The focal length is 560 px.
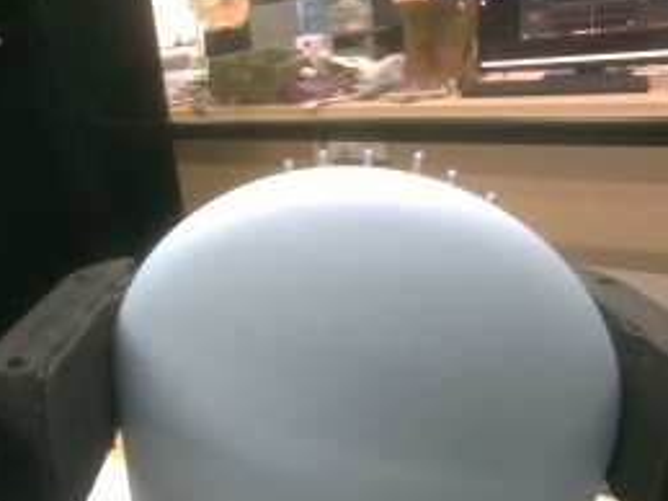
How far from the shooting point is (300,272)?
0.075 meters

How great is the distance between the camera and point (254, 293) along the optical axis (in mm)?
75

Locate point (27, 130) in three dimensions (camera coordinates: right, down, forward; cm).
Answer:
(-71.6, -28.1, 124.8)

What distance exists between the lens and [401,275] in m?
0.075

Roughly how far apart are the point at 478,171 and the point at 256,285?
1537mm

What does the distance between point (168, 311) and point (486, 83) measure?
1717mm

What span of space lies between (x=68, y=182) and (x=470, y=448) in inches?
56.12

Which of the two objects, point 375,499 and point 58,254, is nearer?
point 375,499

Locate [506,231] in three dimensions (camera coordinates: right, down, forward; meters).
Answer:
(0.024, -0.003, 0.081)

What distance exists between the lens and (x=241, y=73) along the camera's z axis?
1782 millimetres

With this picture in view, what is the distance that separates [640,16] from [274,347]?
5.939ft

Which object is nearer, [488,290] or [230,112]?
[488,290]

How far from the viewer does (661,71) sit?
159.4 centimetres

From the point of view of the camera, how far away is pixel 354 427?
2.84 inches

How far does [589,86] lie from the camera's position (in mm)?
1501

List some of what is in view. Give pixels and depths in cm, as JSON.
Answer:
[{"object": "smooth blue dome", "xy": [372, 370], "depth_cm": 7.2}]

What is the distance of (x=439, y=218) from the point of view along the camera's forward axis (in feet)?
0.258

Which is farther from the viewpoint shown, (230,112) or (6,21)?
(230,112)
